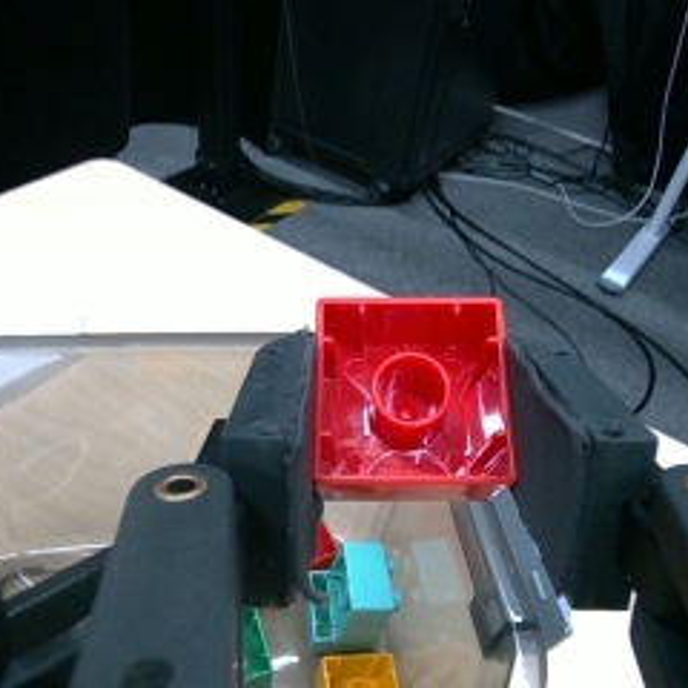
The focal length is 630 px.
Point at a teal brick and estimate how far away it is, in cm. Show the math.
Location: (368, 583)
Opposite edges: (352, 543), (352, 649)
Apparent size = 649 − 543 = 106 px
Real size ≈ 4.7 cm
Depth = focal length × real size / apparent size = 630 × 4.7 / 106 = 27.9 cm
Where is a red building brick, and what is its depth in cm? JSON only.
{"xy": [414, 394], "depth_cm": 10.5}
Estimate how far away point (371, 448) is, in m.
0.10
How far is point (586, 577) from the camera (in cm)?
7.7
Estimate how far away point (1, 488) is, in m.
0.28
